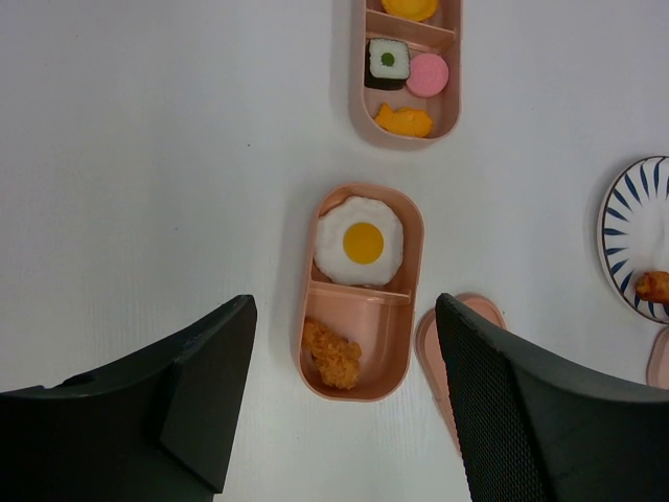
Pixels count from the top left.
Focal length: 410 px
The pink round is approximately four centimetres in width.
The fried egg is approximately eight centimetres in width.
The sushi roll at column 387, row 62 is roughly four centimetres across.
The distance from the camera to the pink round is forty centimetres.
